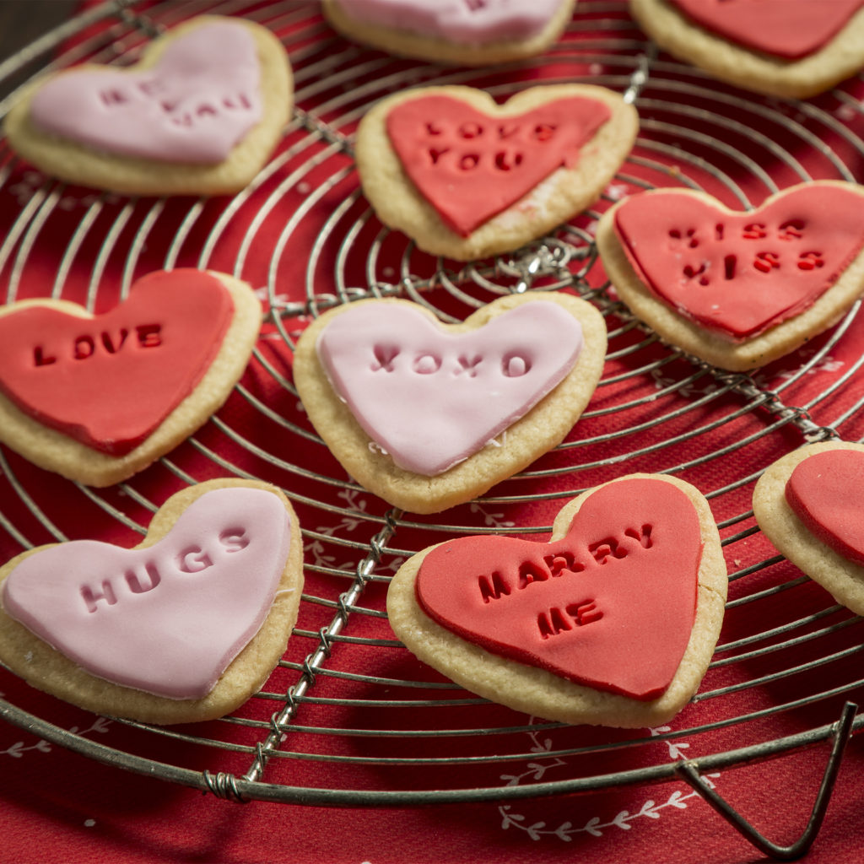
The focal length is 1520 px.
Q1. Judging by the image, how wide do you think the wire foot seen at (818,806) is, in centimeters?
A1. About 2.6 cm

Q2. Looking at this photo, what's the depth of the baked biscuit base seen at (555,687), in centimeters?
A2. About 29.9 cm

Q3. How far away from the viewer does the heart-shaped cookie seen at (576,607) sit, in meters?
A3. About 0.305 m

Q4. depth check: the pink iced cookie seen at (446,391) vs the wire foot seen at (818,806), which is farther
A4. The pink iced cookie

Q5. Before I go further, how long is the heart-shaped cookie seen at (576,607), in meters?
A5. About 0.067 m

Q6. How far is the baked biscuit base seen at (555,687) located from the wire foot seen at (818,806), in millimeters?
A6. About 54 mm

